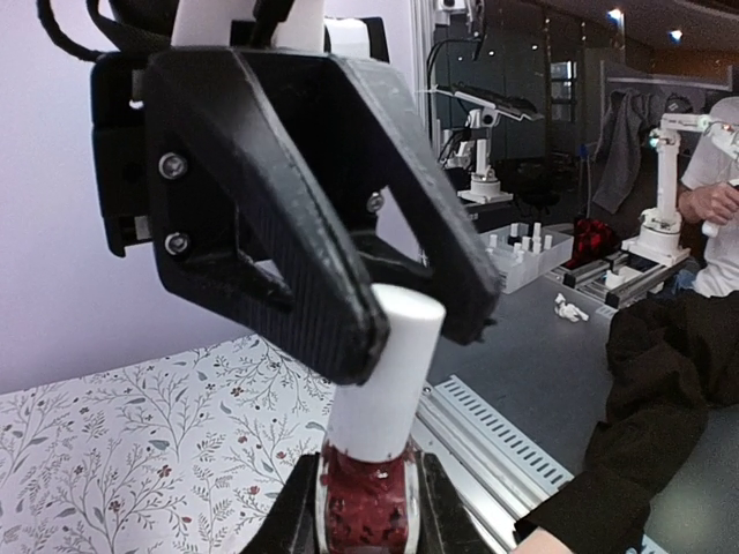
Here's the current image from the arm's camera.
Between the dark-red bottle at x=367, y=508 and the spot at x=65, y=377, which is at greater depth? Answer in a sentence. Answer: Of the dark-red bottle at x=367, y=508 and the spot at x=65, y=377, the one farther from the camera is the spot at x=65, y=377.
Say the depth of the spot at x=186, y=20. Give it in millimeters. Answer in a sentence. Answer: From the lens, the spot at x=186, y=20 is about 93 mm away.
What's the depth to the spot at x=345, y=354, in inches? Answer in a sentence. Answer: The spot at x=345, y=354 appears at a camera distance of 2.4 in.
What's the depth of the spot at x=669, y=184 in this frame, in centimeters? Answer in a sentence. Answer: In camera coordinates, the spot at x=669, y=184 has a depth of 71.0 cm.
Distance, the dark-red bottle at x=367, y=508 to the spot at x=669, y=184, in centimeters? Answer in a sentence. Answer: The real-world distance between the dark-red bottle at x=367, y=508 and the spot at x=669, y=184 is approximately 98.4 cm.
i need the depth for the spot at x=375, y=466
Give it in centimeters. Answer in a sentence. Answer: Seen from the camera, the spot at x=375, y=466 lies at a depth of 7.0 cm.
